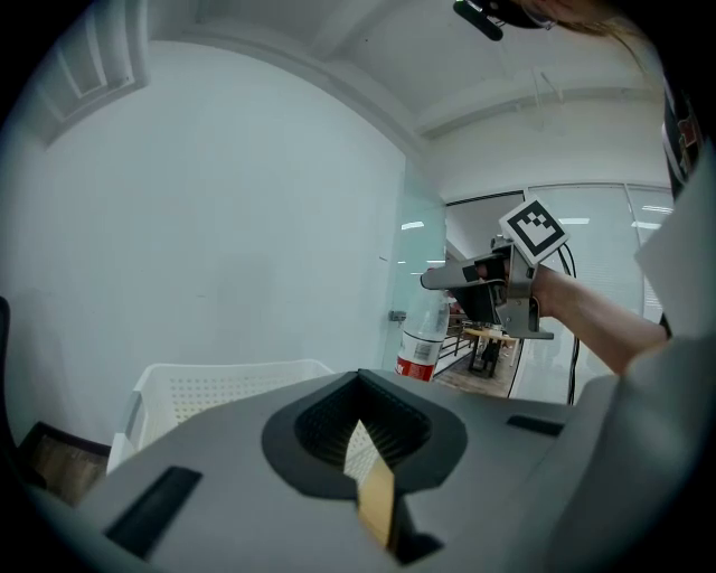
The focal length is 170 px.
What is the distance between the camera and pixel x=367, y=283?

Roughly 115.7 centimetres

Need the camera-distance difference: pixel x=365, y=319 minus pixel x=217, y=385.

Roughly 92.9 centimetres

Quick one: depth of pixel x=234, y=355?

Roughly 65.3 centimetres

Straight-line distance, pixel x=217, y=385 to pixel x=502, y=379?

Roughly 442.0 centimetres

